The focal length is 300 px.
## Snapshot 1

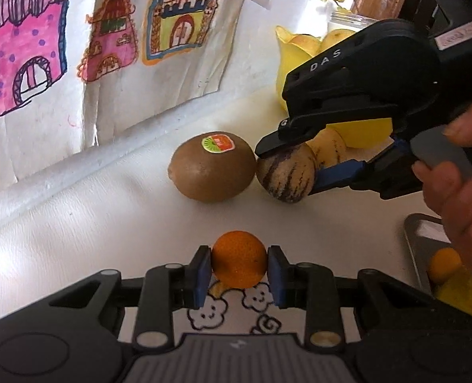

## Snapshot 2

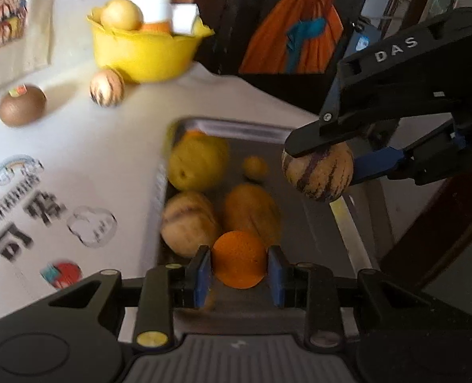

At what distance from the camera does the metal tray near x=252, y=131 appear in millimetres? 387 mm.
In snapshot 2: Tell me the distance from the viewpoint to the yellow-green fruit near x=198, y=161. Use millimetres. 255 mm.
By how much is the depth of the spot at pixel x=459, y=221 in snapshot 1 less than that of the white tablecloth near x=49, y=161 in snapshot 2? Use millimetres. 166 mm.
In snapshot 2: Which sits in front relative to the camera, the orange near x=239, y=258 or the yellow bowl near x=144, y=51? The orange.
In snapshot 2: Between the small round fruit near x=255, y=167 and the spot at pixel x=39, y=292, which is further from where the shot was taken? The small round fruit near x=255, y=167.
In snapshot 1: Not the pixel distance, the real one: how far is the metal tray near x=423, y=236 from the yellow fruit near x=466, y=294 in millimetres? 110 mm.
